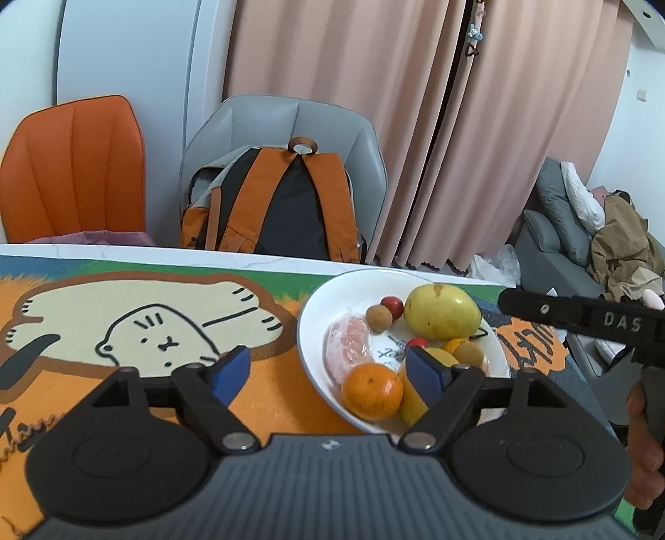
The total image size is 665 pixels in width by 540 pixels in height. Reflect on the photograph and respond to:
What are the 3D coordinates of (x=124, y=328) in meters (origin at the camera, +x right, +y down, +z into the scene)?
(-0.194, 0.049, 0.245)

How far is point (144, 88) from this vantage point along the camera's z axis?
25.05 inches

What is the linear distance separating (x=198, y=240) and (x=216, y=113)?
1.025ft

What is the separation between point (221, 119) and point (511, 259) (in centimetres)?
179.5

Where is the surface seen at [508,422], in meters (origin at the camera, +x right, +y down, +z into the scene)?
(0.044, 0.036, 0.060)

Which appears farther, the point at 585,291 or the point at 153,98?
the point at 585,291

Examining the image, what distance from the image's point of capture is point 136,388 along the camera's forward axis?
76 millimetres

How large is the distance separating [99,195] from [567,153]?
2475 mm

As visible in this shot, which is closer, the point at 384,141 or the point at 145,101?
the point at 145,101

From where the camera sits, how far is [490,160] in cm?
141.8

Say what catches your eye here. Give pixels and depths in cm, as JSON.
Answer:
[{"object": "white plate", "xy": [312, 315], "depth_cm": 26.6}, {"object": "big yellow-green mango", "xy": [441, 312], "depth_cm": 27.3}, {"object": "brown longan", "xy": [378, 318], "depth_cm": 29.6}, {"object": "cat-print mat", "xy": [124, 315], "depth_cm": 25.7}, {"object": "orange chair", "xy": [75, 170], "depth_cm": 60.2}, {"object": "orange-and-black backpack", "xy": [274, 204], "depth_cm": 56.9}]

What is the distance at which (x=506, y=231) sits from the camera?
5.841ft

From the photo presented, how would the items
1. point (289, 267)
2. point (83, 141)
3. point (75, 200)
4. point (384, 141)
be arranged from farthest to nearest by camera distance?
point (384, 141)
point (75, 200)
point (83, 141)
point (289, 267)

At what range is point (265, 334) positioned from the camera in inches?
11.19

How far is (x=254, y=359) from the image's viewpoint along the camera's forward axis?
258mm

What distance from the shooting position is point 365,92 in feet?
3.800

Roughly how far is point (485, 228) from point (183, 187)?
5.545 ft

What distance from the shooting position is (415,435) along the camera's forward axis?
0.061 meters
